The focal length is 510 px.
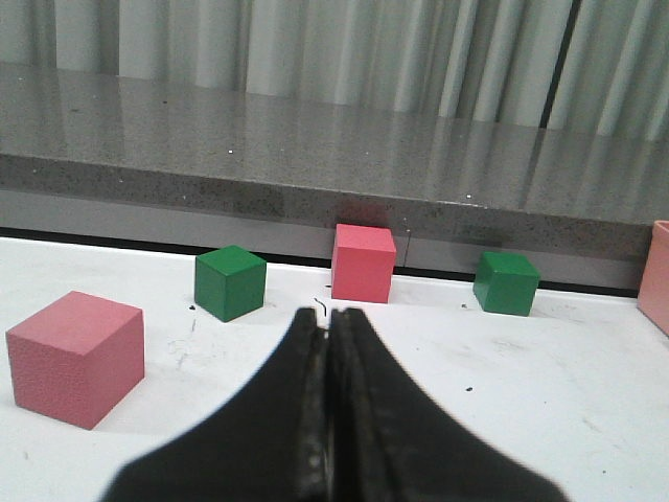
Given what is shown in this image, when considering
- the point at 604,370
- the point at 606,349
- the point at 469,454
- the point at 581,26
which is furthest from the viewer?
the point at 581,26

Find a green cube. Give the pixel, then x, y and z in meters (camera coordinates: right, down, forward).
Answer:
[506,283], at (0.176, 0.058, 0.528)

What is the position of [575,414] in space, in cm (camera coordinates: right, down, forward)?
(18.9, 14.7, 40.7)

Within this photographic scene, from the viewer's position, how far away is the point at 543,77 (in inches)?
45.07

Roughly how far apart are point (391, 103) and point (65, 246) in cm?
79.5

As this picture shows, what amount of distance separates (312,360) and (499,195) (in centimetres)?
55.8

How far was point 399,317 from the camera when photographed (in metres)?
0.511

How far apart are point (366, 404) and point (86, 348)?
0.295 m

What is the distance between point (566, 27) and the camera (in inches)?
43.81

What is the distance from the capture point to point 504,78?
116.2 centimetres

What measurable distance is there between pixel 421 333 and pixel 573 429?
0.148m

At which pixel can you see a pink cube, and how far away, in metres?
[363,264], 0.513 metres

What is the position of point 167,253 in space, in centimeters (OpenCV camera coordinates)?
(-19.0, 2.9, 58.2)

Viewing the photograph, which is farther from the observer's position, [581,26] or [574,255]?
[581,26]

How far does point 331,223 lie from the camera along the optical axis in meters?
0.575

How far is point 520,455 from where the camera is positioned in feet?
1.185

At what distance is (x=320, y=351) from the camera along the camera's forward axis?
106 mm

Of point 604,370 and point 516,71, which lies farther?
point 516,71

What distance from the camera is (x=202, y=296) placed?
1.576 feet
